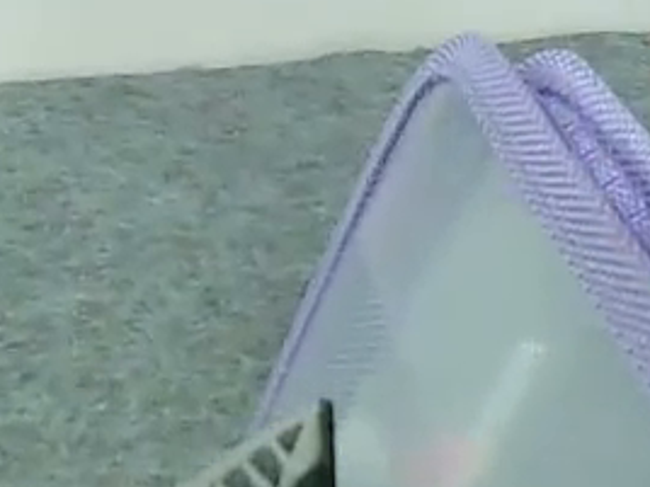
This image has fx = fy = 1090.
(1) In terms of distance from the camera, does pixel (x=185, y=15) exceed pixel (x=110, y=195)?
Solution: yep
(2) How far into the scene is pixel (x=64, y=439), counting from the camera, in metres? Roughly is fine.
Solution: 0.37 m, roughly.
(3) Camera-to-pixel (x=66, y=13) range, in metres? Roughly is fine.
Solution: About 0.54 m.
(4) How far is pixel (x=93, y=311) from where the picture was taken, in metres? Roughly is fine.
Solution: That's 0.43 m.
